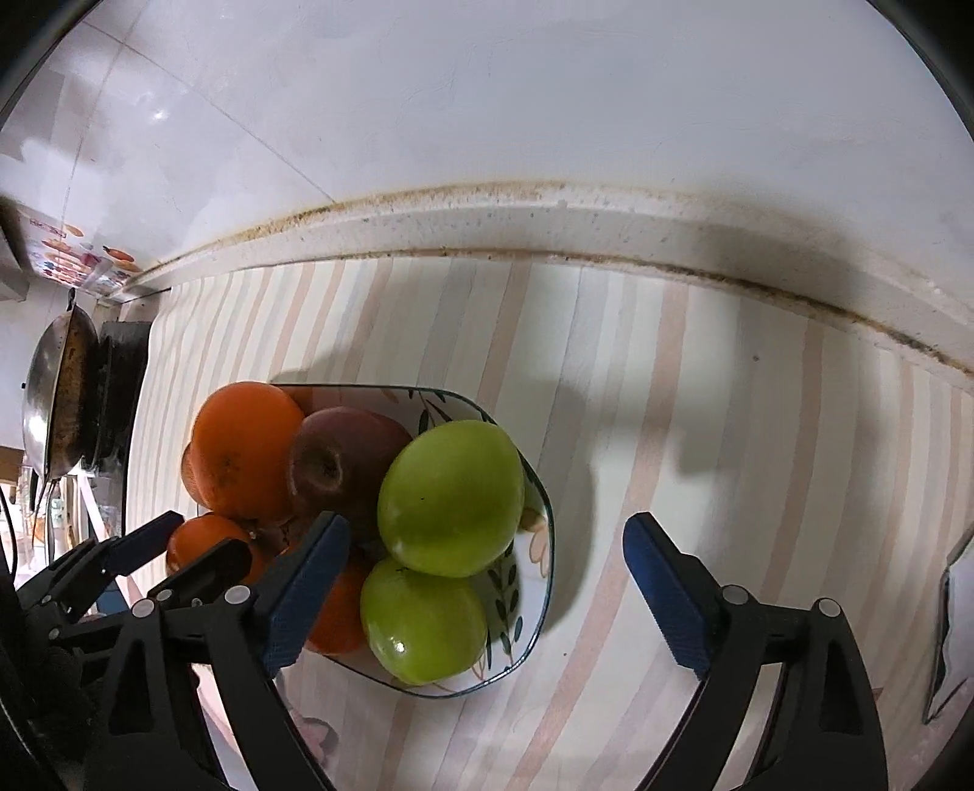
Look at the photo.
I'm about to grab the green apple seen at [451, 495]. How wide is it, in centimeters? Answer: 4.9 centimeters
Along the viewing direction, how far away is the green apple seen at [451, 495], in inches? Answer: 4.6 inches
